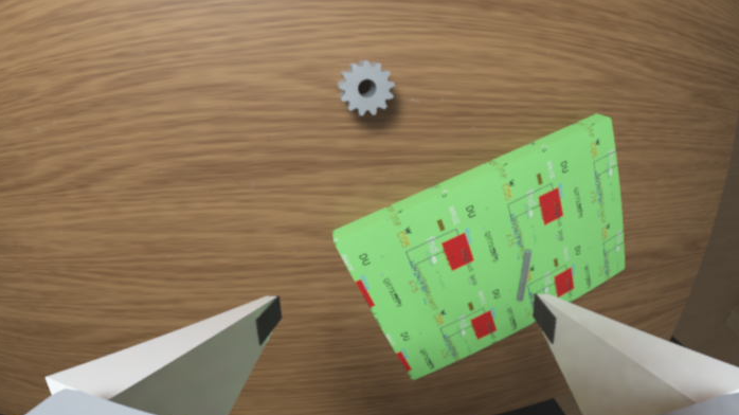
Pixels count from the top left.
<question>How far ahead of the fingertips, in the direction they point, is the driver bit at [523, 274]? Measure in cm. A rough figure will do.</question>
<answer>12 cm</answer>
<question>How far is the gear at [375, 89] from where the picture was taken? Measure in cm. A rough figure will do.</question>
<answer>21 cm</answer>
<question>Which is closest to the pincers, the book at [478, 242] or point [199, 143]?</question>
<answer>the book at [478, 242]</answer>
